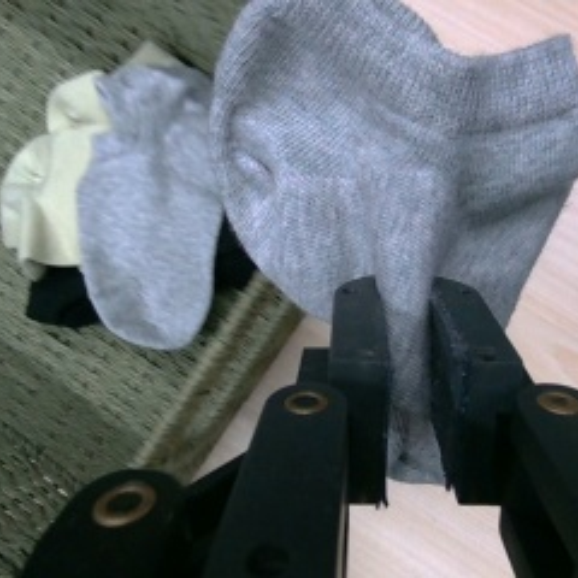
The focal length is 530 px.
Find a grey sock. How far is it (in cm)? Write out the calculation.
Position in the image: (148, 203)
Edges: (149, 68), (149, 345)
Apparent size = 345 - 68 = 277 px
Physical size ≈ 14.4 cm
Depth = focal length * physical size / apparent size = 530 * 14.4 / 277 = 27.6 cm
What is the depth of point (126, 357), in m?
0.307
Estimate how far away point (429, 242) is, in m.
0.096
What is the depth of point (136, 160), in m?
0.271
